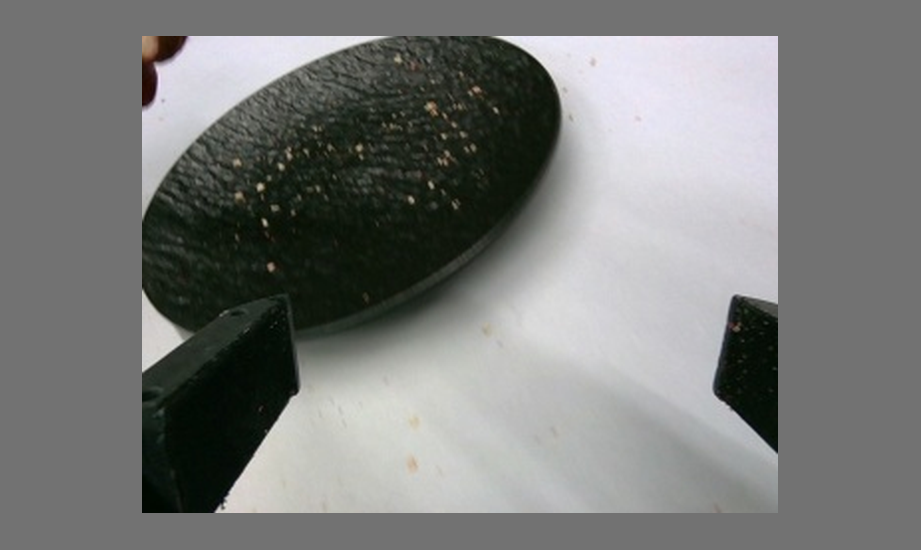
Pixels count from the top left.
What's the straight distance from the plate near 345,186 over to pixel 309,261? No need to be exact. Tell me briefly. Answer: Approximately 48 mm.
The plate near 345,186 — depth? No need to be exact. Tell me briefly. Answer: Around 212 mm.
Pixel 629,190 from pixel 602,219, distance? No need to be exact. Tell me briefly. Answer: Best guess: 19 mm.
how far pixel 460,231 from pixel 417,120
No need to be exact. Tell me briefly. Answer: 95 mm or so.
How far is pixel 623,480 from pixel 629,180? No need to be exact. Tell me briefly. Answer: Roughly 117 mm in a straight line.
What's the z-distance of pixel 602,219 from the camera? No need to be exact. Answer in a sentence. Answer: I'd say 170 mm.
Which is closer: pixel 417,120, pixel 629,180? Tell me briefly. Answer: Pixel 629,180.
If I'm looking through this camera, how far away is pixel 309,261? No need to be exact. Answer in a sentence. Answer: I'd say 183 mm.
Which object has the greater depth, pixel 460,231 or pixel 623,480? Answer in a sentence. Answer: Pixel 460,231 is further away.
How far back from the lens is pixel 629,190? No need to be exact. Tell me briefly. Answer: About 176 mm.
